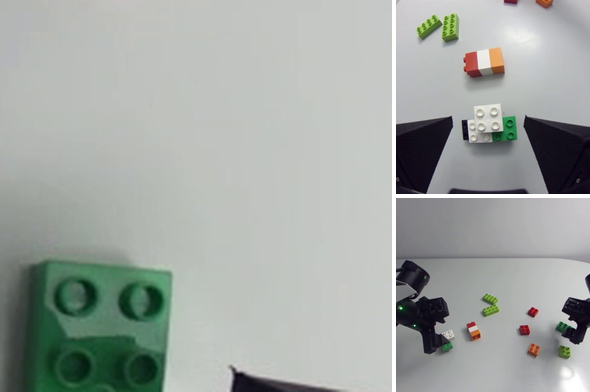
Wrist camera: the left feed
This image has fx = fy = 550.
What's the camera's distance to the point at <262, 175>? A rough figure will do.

The point at <262, 175> sits about 17 centimetres away.

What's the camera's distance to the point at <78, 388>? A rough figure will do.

The point at <78, 388> sits about 12 centimetres away.

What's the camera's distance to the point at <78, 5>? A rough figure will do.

The point at <78, 5> sits about 15 centimetres away.

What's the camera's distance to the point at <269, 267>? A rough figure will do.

The point at <269, 267> sits about 17 centimetres away.

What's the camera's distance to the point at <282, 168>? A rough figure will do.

The point at <282, 168> sits about 18 centimetres away.

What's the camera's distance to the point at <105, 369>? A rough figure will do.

The point at <105, 369> sits about 12 centimetres away.

